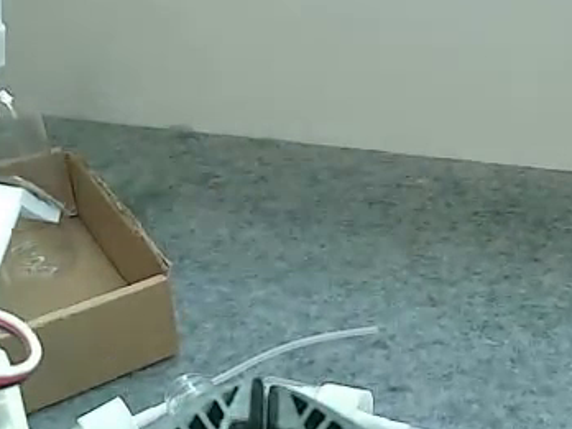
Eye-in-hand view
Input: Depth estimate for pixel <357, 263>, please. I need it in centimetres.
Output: 37.0 centimetres
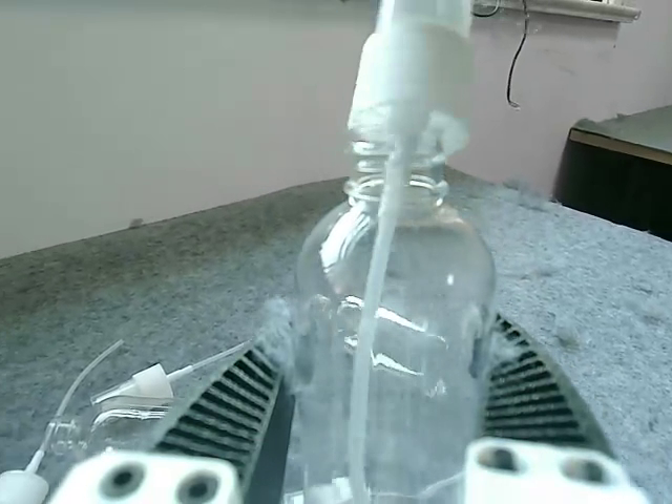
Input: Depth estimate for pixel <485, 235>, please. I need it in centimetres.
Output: 54.3 centimetres
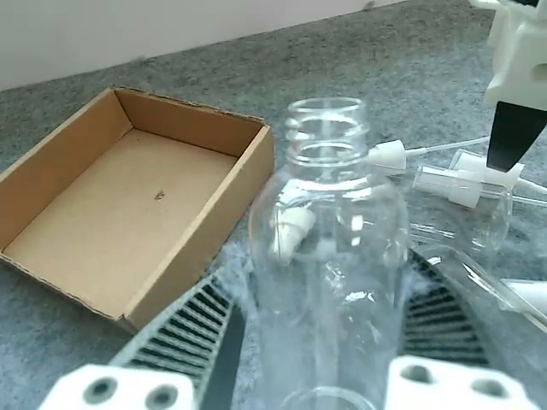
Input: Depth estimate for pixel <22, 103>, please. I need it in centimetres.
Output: 40.1 centimetres
